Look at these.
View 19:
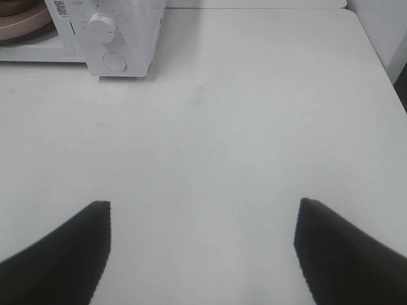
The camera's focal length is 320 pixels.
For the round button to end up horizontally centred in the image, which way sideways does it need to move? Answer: right
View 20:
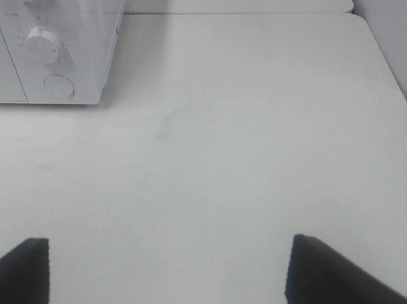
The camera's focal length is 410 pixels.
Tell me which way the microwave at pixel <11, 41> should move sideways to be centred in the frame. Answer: right
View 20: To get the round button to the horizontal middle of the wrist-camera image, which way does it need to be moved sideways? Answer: right
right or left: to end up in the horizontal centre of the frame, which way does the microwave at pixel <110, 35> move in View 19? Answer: right
